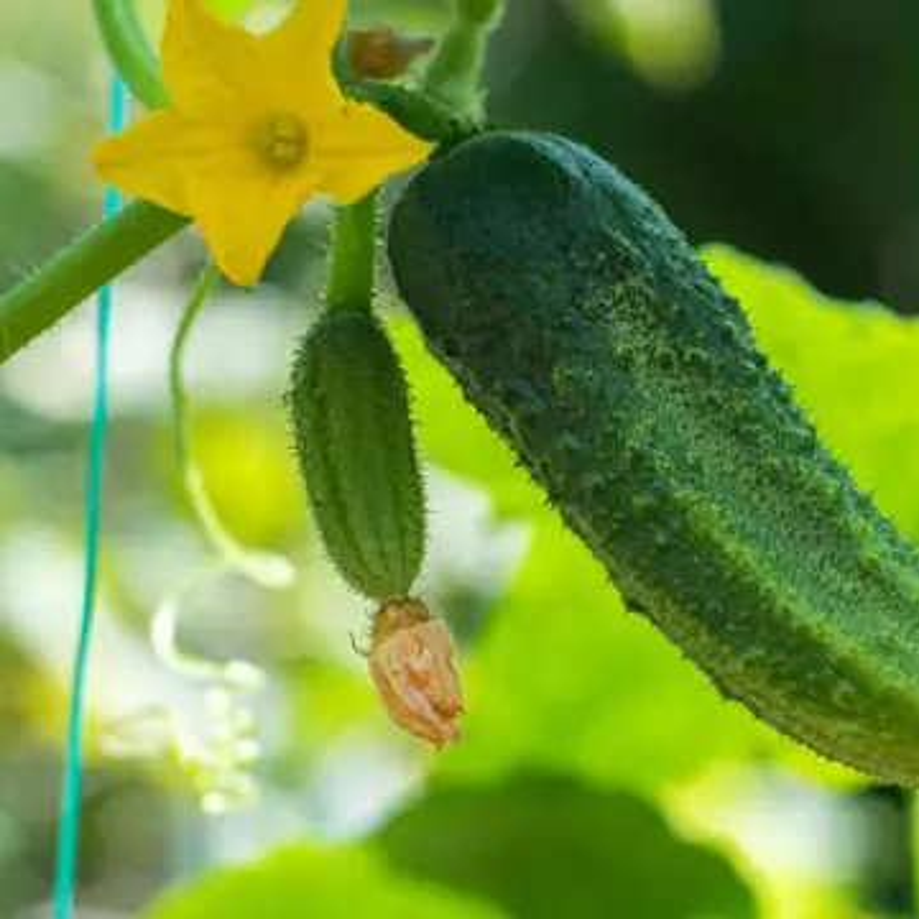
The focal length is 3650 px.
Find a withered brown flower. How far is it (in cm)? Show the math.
Pixel: (417, 670)
Endpoints: (391, 601), (440, 749)
Size in pixels = sqrt((440 - 391)**2 + (749 - 601)**2) = 156 px
Real size ~ 2.1 cm
Depth = focal length * real size / size in pixels = 3650 * 2.1 / 156 = 49.1 cm
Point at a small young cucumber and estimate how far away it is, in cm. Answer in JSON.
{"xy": [690, 460], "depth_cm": 49.9}
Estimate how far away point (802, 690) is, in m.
0.482
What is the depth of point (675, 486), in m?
0.495
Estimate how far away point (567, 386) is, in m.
0.500
